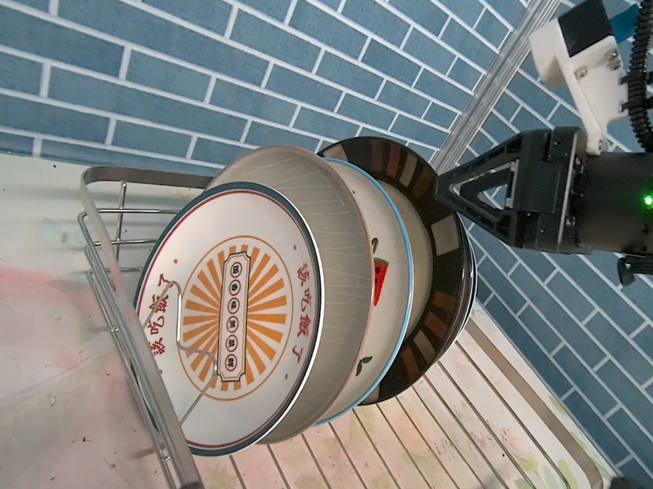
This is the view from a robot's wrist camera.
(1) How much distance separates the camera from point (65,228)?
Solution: 45 cm from the camera.
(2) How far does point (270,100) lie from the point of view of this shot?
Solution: 60 cm or so.
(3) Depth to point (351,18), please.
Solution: About 57 cm.
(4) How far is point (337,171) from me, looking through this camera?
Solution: That's 29 cm.
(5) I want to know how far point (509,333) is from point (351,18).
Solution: About 57 cm apart.
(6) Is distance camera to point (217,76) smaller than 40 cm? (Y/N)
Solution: N.
